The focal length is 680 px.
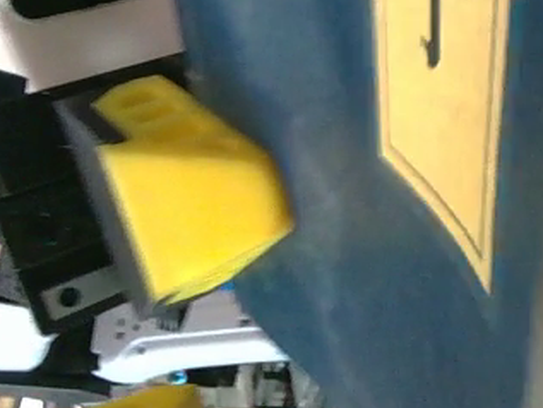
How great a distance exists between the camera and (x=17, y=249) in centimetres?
18.6

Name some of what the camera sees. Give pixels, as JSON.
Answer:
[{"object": "book", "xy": [375, 282]}]

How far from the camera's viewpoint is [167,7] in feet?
0.628

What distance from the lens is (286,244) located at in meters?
0.135

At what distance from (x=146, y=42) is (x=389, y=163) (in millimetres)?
129

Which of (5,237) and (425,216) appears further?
(5,237)

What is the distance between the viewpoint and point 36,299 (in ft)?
0.630

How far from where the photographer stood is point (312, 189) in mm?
113

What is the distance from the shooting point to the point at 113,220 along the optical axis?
0.147 metres

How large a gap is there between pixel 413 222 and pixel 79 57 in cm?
13.6

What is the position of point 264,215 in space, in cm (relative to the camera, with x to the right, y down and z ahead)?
(-0.1, 0.2, 12.8)

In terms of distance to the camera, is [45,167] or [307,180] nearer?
[307,180]

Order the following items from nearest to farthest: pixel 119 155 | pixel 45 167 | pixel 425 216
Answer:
1. pixel 425 216
2. pixel 119 155
3. pixel 45 167

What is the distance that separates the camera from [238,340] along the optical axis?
48.5 cm

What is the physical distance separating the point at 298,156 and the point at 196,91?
5.0 cm

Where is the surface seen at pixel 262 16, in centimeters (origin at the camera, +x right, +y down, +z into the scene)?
(-0.1, -3.0, 10.9)

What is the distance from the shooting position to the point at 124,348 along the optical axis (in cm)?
50.5
